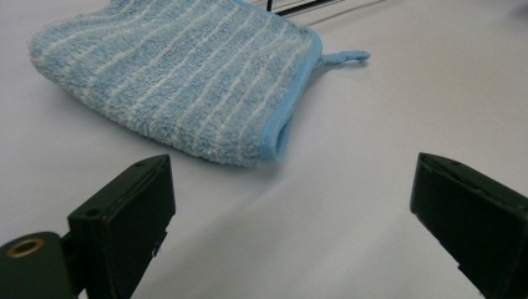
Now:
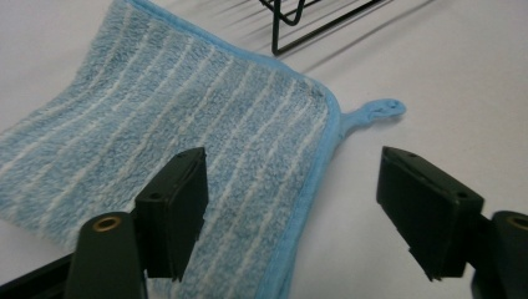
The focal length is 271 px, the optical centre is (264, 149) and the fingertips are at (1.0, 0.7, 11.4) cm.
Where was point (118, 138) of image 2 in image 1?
[149, 40]
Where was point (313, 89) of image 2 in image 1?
[301, 28]
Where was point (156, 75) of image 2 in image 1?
[177, 9]
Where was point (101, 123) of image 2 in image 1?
[134, 31]
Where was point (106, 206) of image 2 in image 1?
[139, 81]
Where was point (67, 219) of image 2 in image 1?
[110, 82]
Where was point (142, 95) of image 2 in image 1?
[166, 20]
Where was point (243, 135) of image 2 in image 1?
[247, 51]
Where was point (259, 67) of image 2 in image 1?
[259, 13]
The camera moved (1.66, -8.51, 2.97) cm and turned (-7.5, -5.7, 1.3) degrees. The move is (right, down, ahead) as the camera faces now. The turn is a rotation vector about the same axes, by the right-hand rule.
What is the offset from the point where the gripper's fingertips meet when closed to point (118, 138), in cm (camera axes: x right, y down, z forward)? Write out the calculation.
In image 1: (149, 40)
Lens distortion: small
With the camera's turn undone = (149, 40) rotated by (7.5, 5.7, -1.3) degrees = (171, 4)
Shift in y = 4 − 138 = -134 px
Pixels from centre = 4 − 149 = -145 px
Depth = (focal length × move down − pixels from centre × move ahead) ÷ shift = (271 × (-8.51) − (-145) × 2.97) ÷ (-134) = (-2306.21 − (-430.65)) ÷ (-134) = -1875.56 ÷ (-134) = 14.0 cm
Right of the camera = (x − centre x) × depth ÷ focal length = (118 − 264) × 14.0 ÷ 271 = -7.5 cm
Down from the camera = (y − centre y) × depth ÷ focal length = (138 − 149) × 14.0 ÷ 271 = -0.6 cm
From the fingertips = (right, down, depth) − fingertips = (-7.5, -0.6, 14.0) − (1.0, 0.7, 11.4) = (-8.5, -1.3, 2.6) cm
Would closing now pinch that exact spot? no
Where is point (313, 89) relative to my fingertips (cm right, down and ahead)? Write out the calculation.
In image 1: (301, 28)
Lens distortion: small
With the camera's turn undone = (301, 28) rotated by (7.5, 5.7, -1.3) degrees = (329, -22)
Shift in y = -22 − 89 = -111 px
Pixels from centre = -22 − 149 = -171 px
Depth = (focal length × move down − pixels from centre × move ahead) ÷ shift = (271 × (-8.51) − (-171) × 2.97) ÷ (-111) = (-2306.21 − (-507.87)) ÷ (-111) = -1798.34 ÷ (-111) = 16.2 cm
Right of the camera = (x − centre x) × depth ÷ focal length = (313 − 264) × 16.2 ÷ 271 = 2.9 cm
Down from the camera = (y − centre y) × depth ÷ focal length = (89 − 149) × 16.2 ÷ 271 = -3.6 cm
From the fingertips = (right, down, depth) − fingertips = (2.9, -3.6, 16.2) − (1.0, 0.7, 11.4) = (1.9, -4.3, 4.8) cm
Would closing now pinch that exact spot? no
